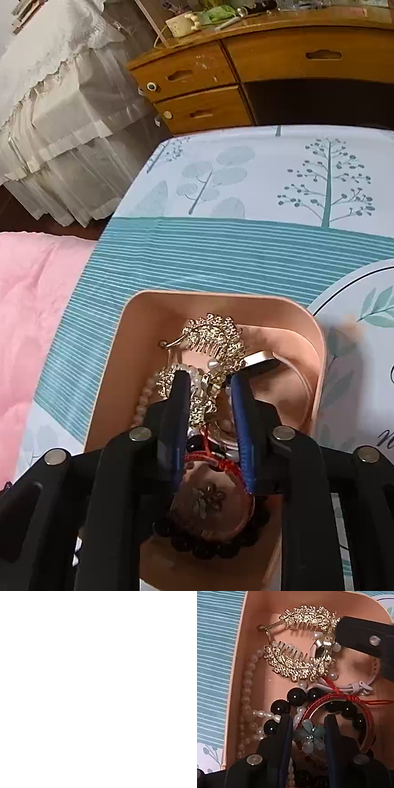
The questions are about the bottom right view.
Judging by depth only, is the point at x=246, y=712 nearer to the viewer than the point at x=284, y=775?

no

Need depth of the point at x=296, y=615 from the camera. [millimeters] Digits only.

175

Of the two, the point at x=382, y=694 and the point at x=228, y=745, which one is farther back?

point at x=382, y=694

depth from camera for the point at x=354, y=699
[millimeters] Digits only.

151

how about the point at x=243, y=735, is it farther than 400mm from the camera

no

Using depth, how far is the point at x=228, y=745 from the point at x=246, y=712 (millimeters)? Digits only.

44

